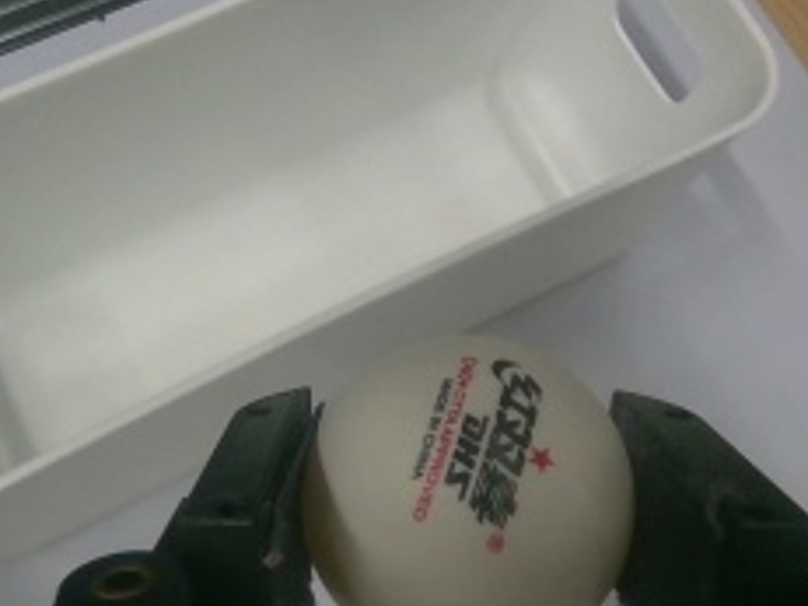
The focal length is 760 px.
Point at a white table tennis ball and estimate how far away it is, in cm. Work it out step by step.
Position in the image: (470, 471)
Opposite edges: (306, 502), (631, 502)
Span in the image = 631 - 306 = 325 px
Physical span ≈ 3.8 cm
Depth = focal length · physical span / span in the image = 760 · 3.8 / 325 = 8.9 cm
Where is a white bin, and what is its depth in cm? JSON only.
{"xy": [131, 250], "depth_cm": 28.4}
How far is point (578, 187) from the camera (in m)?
0.293
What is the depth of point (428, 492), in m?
0.084
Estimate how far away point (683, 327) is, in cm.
28.8
